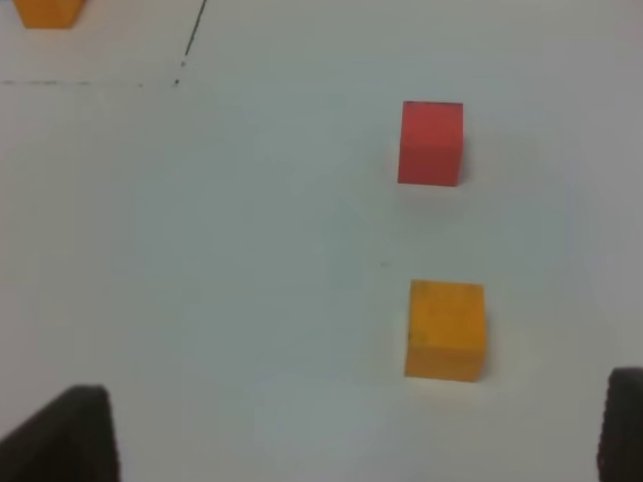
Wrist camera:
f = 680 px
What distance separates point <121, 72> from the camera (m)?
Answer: 0.542m.
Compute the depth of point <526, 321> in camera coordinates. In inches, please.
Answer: About 15.7in.
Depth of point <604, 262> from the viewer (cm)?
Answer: Somewhere near 42.5cm.
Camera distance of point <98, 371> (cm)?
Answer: 38.1cm, roughly.
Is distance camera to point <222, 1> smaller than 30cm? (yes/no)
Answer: No
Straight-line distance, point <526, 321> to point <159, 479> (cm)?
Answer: Looks like 21.9cm.
